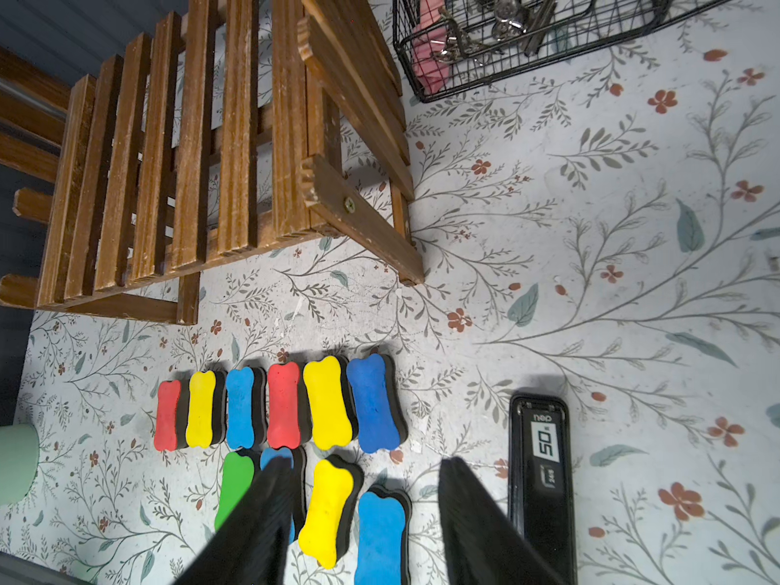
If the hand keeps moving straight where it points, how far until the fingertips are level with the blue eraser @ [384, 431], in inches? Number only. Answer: 4.9
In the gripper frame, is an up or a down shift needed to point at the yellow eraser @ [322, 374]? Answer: down
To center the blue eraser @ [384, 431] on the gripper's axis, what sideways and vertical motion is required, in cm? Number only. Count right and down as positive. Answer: [1.1, 12.6]
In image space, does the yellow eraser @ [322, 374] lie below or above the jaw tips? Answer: above
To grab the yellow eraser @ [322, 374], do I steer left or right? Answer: left
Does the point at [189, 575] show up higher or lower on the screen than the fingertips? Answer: lower
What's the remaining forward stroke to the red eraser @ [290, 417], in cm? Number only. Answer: 15.7
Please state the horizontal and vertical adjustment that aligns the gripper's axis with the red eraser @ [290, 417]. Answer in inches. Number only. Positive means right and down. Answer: [-2.9, 5.8]
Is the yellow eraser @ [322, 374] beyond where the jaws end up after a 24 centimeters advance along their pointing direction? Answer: no
